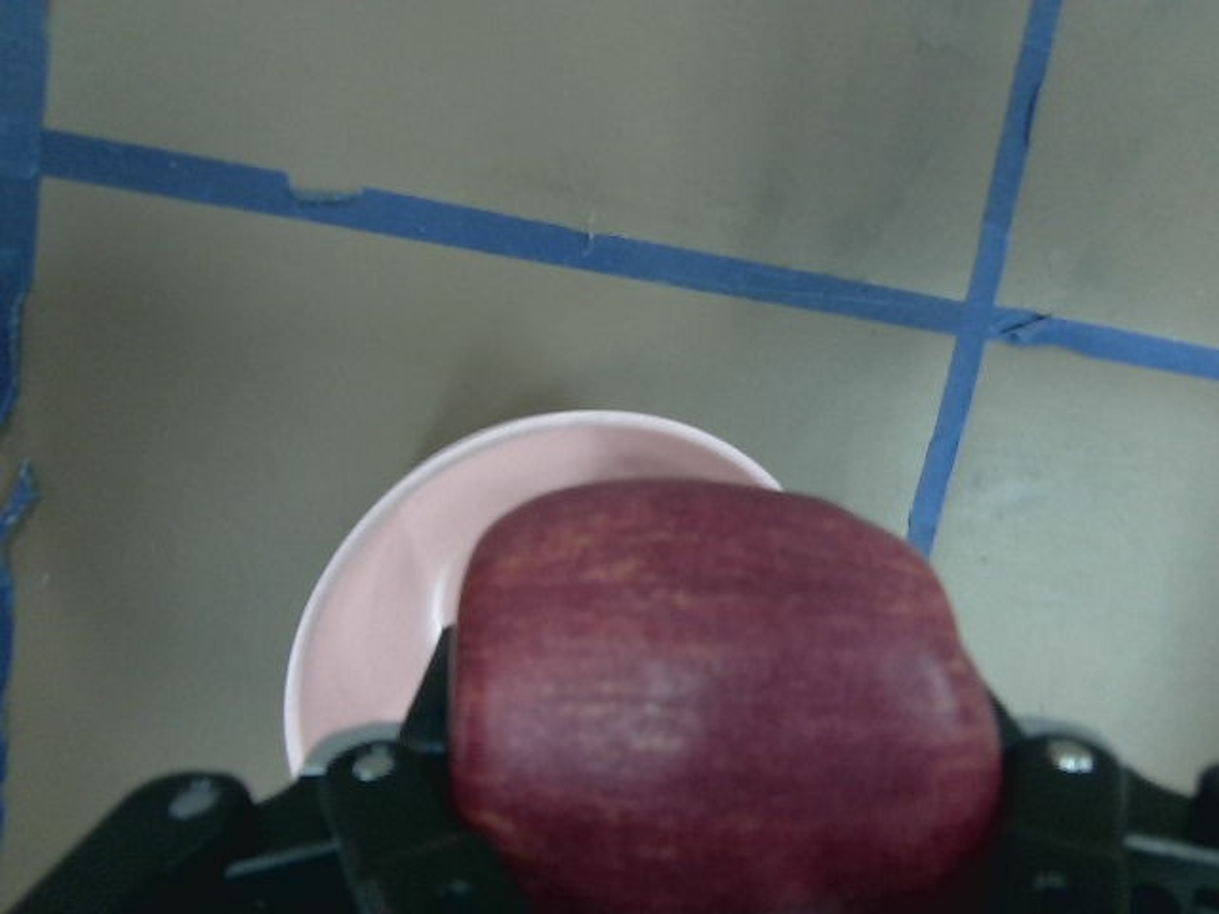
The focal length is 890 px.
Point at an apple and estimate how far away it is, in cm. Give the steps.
Location: (720, 709)
Edge pixels: (452, 696), (987, 696)
Size in pixels = 987 - 452 = 535 px
Real size ≈ 7.0 cm
Distance = focal length * real size / size in pixels = 890 * 7.0 / 535 = 11.6 cm
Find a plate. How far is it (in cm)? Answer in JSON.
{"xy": [383, 600], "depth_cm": 21.1}
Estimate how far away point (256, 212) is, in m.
0.201
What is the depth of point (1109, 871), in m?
0.089
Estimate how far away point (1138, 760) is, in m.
0.314
